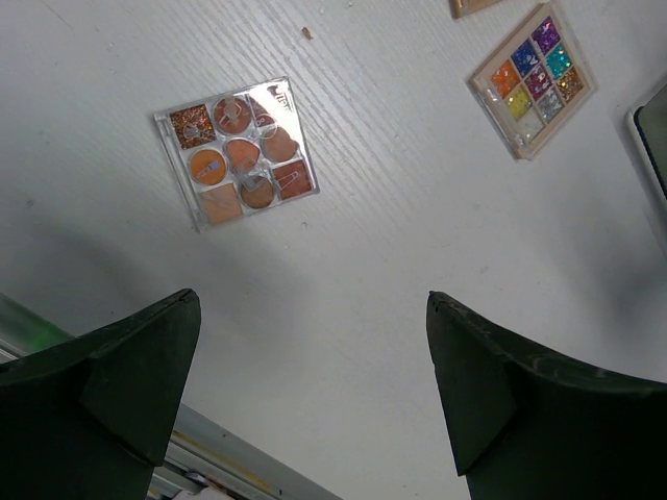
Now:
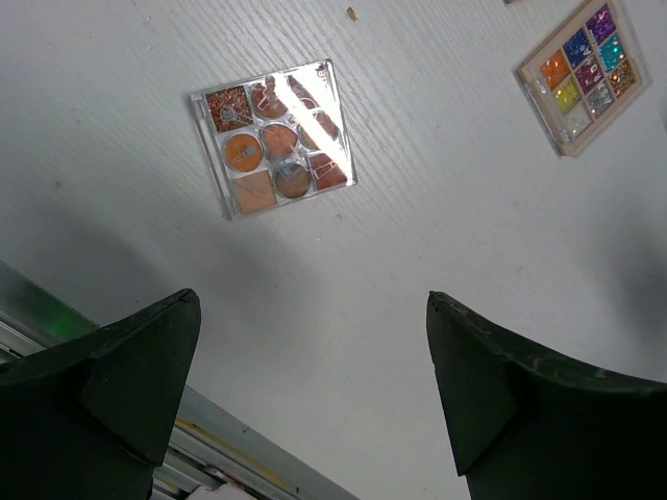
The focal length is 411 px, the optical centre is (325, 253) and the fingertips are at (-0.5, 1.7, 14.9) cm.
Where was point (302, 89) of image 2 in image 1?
[260, 106]
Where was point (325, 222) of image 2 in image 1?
[292, 230]
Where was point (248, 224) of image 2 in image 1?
[216, 235]
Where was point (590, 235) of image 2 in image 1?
[552, 233]
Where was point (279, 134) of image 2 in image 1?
[242, 149]
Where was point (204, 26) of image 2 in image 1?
[166, 50]
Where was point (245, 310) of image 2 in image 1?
[219, 318]
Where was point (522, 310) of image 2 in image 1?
[489, 308]
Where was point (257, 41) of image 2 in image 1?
[217, 62]
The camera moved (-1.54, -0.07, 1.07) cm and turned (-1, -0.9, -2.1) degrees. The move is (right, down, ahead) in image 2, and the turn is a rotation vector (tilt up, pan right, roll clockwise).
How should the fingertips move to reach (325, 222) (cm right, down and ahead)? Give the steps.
Same point in image 1: (292, 230)
Lens distortion: small
Without the rotation = (292, 230) rotated by (1, 0.9, 2.1) degrees = (299, 222)
Shift in x = 299 - 325 = -26 px
Pixels from centre = 299 - 325 = -26 px
Depth = (focal length · move right - pixels from centre · move ahead) / shift = (411 · (-1.54) - (-26) · 1.07) / (-26) = (-632.94 - (-27.82)) / (-26) = -605.12 / (-26) = 23.3 cm
Right of the camera = (x - centre x) · depth / focal length = (325 - 325) · 23.3 / 411 = 0.0 cm
Down from the camera = (y - centre y) · depth / focal length = (222 - 253) · 23.3 / 411 = -1.8 cm
From the fingertips = (right, down, depth) - fingertips = (0.0, -1.8, 23.3) - (-0.5, 1.7, 14.9) = (0.5, -3.5, 8.4) cm
Between the fingers? no
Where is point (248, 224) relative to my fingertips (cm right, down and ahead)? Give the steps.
Same point in image 1: (216, 235)
Lens distortion: small
Without the rotation = (216, 235) rotated by (1, 0.9, 2.1) degrees = (224, 224)
Shift in x = 224 - 248 = -24 px
Pixels from centre = 224 - 325 = -101 px
Depth = (focal length · move right - pixels from centre · move ahead) / shift = (411 · (-1.54) - (-101) · 1.07) / (-24) = (-632.94 - (-108.07)) / (-24) = -524.87 / (-24) = 21.9 cm
Right of the camera = (x - centre x) · depth / focal length = (248 - 325) · 21.9 / 411 = -4.1 cm
Down from the camera = (y - centre y) · depth / focal length = (224 - 253) · 21.9 / 411 = -1.5 cm
From the fingertips = (right, down, depth) - fingertips = (-4.1, -1.5, 21.9) - (-0.5, 1.7, 14.9) = (-3.6, -3.2, 7.0) cm
Between the fingers? no
